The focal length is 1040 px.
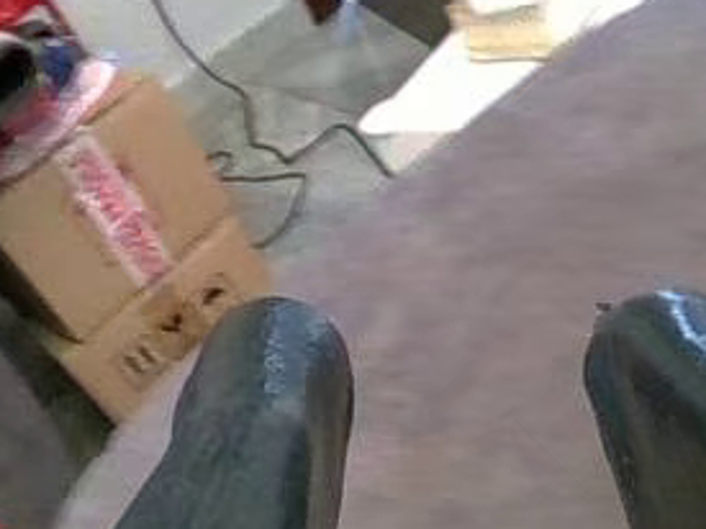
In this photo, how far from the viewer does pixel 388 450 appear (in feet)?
0.99

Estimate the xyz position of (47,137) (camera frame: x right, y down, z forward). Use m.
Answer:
(-0.295, -0.122, 1.003)

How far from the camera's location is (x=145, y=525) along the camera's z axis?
65mm

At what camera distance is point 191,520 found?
65 mm

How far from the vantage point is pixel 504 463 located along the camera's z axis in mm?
290

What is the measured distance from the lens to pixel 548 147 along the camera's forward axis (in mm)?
372

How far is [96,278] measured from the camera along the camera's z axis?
106.1 centimetres

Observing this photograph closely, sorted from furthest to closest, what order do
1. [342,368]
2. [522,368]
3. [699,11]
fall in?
[699,11], [522,368], [342,368]

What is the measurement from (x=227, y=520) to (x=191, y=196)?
41.73 inches

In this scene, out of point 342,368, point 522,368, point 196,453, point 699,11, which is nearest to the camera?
point 196,453

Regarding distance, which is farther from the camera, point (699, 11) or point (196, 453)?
point (699, 11)

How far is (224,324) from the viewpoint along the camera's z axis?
0.10 m

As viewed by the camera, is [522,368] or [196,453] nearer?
[196,453]

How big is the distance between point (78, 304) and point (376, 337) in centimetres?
77.7

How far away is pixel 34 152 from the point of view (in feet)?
3.27

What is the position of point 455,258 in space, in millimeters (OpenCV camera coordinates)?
(33, -2, 345)

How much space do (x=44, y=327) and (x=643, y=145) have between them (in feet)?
2.88

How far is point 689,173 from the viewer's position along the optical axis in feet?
1.11

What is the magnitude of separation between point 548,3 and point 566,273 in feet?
2.01

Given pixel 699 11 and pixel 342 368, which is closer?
pixel 342 368

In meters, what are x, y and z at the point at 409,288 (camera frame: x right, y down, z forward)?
(0.018, 0.008, 0.344)

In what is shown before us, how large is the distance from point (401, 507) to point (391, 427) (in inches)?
1.03
